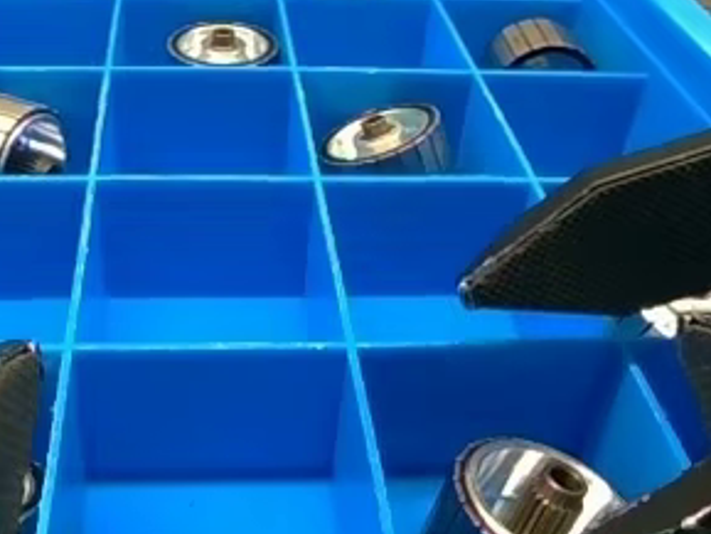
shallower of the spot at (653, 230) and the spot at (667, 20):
spot at (653, 230)
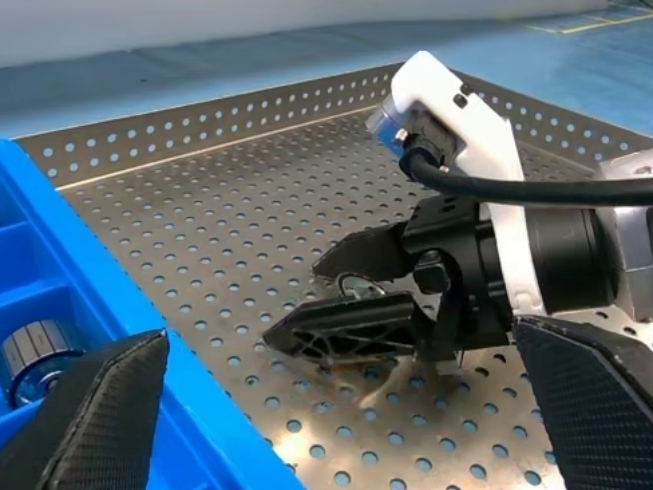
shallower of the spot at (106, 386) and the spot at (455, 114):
spot at (106, 386)
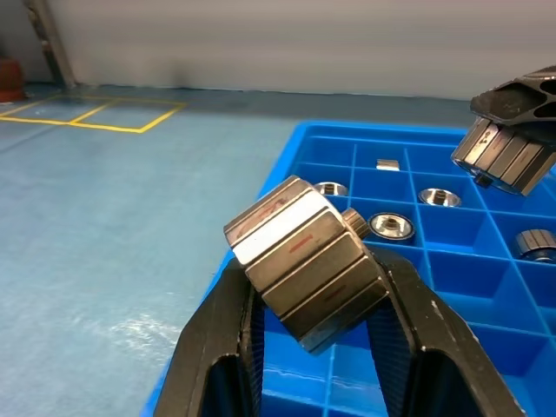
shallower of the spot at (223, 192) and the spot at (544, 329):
spot at (544, 329)
